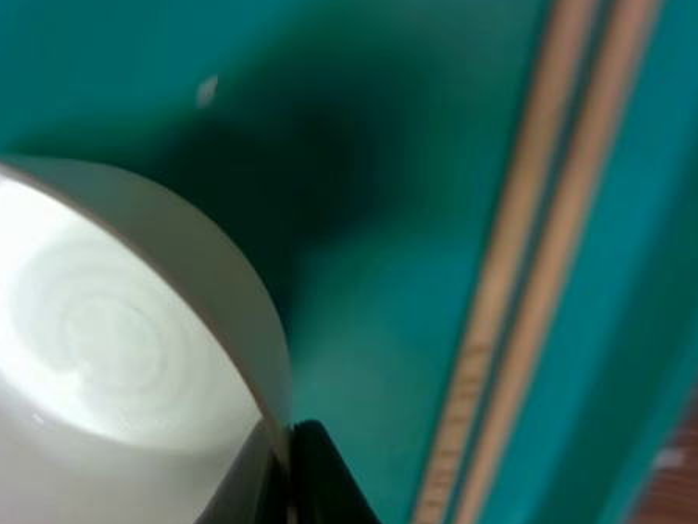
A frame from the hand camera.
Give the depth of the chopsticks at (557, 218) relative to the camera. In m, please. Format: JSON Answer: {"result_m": 0.123}
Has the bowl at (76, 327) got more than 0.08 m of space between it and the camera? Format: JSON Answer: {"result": true}
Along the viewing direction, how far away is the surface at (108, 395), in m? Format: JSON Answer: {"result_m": 0.125}
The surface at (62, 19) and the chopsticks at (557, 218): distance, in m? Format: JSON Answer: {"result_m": 0.126}
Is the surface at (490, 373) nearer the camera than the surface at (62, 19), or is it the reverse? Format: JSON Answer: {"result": "surface at (62, 19)"}
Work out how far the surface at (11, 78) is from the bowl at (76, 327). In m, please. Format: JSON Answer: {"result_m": 0.065}
